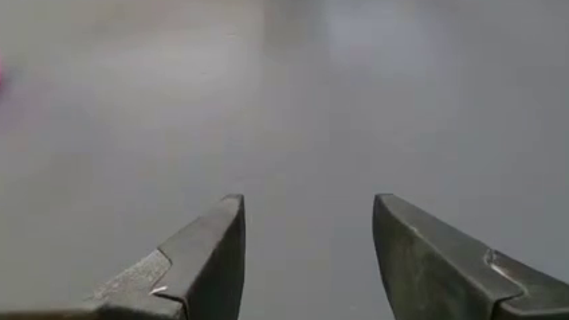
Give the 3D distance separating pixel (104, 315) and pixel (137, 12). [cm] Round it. 41 centimetres
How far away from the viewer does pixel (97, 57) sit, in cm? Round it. 35 centimetres
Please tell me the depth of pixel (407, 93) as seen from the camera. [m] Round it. 0.30 metres
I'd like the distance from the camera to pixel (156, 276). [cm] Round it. 7 centimetres
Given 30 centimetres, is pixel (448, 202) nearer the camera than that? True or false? true
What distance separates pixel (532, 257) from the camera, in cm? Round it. 21 centimetres
